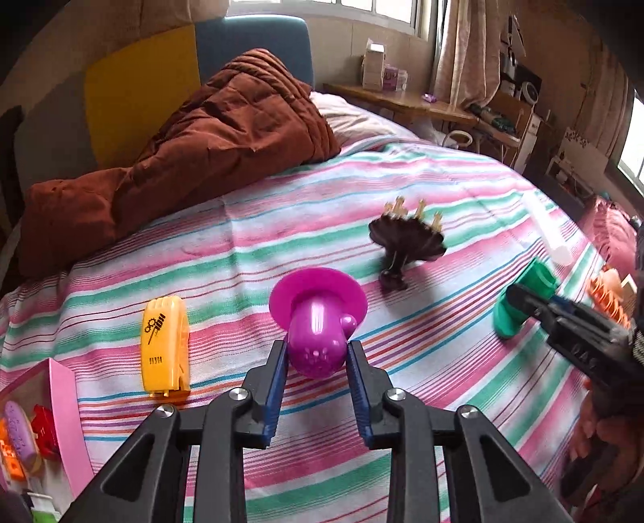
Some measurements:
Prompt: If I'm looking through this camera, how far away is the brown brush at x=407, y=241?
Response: 17.0 cm

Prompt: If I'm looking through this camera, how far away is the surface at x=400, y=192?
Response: 27.3 cm

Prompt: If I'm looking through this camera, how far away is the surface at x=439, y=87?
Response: 97.6 cm

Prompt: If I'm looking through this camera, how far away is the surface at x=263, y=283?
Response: 18.4 cm

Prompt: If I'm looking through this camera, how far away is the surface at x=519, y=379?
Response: 13.4 cm

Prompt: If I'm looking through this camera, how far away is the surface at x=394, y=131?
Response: 41.1 cm

